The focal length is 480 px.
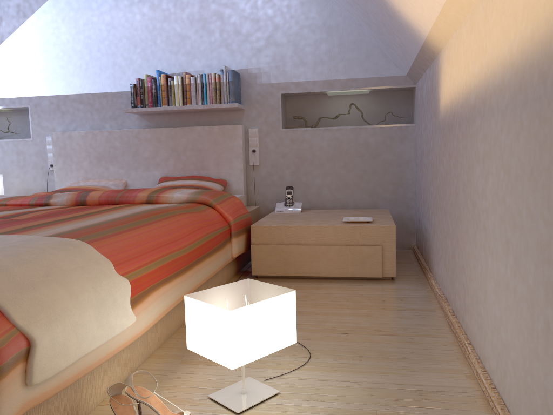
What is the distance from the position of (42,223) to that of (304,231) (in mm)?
1441

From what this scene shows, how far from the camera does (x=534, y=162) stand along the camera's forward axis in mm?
1074

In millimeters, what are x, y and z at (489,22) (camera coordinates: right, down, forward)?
(646, -559, 1451)

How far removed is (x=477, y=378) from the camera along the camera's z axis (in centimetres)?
155

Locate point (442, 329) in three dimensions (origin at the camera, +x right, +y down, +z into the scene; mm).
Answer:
(699, 513, 2016)

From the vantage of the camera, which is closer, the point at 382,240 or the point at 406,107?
the point at 382,240

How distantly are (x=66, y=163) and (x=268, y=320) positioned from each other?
3210 millimetres

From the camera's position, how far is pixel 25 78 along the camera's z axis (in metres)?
4.10

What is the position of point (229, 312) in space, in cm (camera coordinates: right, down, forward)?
(-13, 28, 130)

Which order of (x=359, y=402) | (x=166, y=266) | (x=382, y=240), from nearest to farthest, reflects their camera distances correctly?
1. (x=359, y=402)
2. (x=166, y=266)
3. (x=382, y=240)

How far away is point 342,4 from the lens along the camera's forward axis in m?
3.35

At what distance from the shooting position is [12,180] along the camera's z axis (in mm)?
4236

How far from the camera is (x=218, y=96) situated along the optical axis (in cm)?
361

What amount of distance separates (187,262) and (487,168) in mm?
1218

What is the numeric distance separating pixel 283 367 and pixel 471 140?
3.44ft

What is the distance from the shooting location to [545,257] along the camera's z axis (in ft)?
3.33

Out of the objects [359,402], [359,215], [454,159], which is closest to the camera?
[359,402]

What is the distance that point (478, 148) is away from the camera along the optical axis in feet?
5.26

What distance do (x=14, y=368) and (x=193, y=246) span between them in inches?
43.9

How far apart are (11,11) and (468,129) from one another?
13.1 ft

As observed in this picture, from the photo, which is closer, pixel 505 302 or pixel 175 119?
pixel 505 302

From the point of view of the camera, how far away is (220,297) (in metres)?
1.56

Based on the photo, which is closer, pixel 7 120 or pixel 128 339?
pixel 128 339
